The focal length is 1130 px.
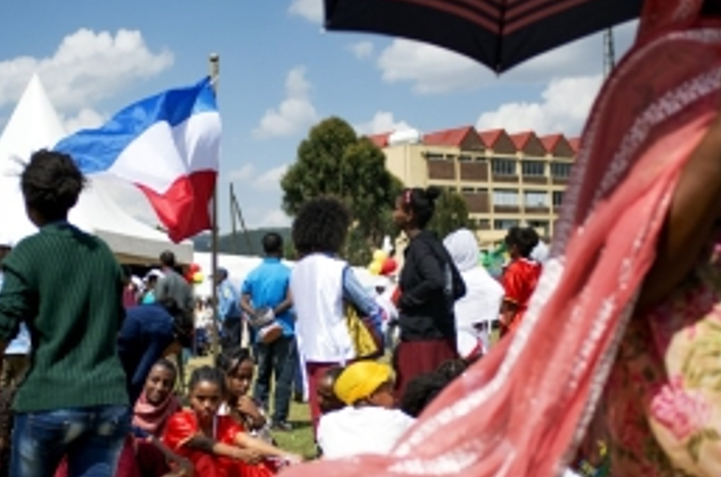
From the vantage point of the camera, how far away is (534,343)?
6.42ft

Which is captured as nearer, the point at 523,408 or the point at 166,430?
the point at 523,408

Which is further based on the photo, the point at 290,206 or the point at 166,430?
the point at 290,206

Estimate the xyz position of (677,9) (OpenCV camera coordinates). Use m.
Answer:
(0.56, -0.40, 2.09)

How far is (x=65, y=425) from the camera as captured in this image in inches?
178

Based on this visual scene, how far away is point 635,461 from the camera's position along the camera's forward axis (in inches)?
79.5

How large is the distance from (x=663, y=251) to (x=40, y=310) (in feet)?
10.7

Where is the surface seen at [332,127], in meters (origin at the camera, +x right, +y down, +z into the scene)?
(-1.61, -6.03, 62.59)

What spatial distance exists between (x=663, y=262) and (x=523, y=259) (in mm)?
6814

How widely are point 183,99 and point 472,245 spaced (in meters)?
3.43

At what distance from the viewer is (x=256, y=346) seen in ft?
38.5

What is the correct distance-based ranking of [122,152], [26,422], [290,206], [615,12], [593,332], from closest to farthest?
[593,332], [615,12], [26,422], [122,152], [290,206]

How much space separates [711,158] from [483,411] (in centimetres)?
55

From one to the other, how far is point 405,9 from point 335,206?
214 inches

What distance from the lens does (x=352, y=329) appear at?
331 inches

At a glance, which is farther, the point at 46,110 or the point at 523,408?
the point at 46,110

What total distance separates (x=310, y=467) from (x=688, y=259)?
2.35ft

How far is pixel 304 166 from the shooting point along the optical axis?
62598mm

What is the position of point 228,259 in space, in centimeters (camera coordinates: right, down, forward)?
(-348, 56, 2956)

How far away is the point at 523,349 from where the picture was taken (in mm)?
1967

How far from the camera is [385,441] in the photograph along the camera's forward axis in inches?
219

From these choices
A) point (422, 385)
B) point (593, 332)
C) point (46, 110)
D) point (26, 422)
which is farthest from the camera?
point (46, 110)

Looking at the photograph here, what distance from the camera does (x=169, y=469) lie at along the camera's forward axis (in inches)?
267
